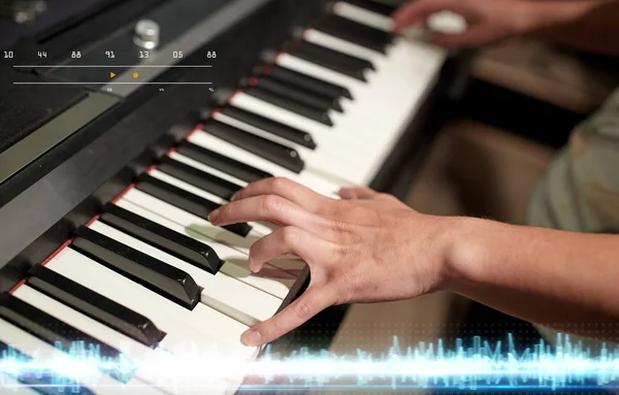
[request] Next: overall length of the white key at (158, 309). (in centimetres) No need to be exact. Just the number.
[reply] 14
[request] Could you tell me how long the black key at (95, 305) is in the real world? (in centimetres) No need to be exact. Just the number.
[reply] 9
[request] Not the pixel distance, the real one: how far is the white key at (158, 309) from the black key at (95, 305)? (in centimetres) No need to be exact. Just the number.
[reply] 4
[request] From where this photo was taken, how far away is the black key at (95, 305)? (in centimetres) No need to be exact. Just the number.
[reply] 53
